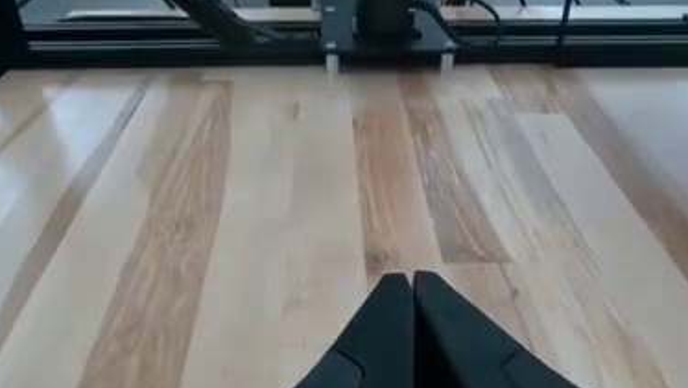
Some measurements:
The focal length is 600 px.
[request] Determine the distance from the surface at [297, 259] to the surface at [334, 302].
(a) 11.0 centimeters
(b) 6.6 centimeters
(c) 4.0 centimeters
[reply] (c)
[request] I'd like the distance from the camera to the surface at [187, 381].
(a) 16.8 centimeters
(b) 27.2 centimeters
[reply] (b)
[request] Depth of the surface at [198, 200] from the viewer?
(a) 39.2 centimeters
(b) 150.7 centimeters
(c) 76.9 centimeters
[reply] (a)
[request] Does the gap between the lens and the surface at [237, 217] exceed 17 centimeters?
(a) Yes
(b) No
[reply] (a)
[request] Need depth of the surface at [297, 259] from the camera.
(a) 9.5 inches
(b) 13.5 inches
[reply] (b)
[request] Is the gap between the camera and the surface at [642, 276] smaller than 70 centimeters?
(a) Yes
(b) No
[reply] (a)
